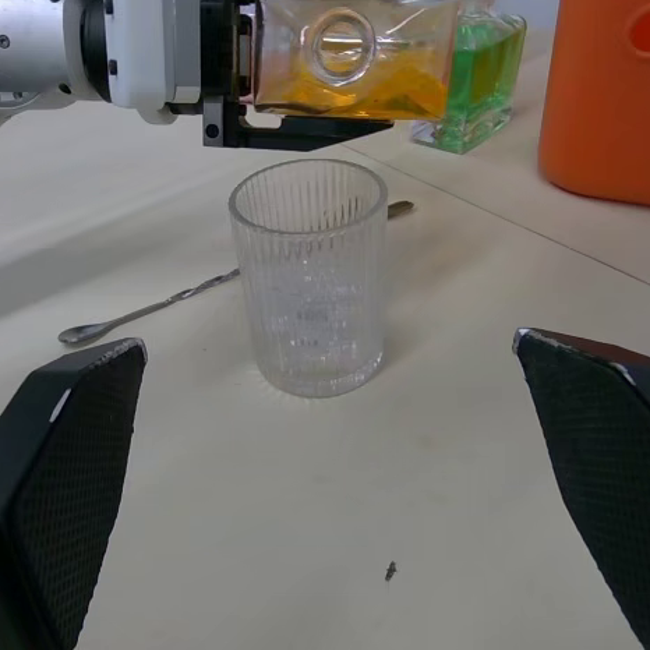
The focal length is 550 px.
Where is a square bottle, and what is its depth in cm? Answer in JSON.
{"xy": [352, 57], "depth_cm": 22.5}
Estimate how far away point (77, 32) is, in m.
0.239
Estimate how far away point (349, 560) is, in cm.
20.1
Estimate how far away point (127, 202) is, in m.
0.433
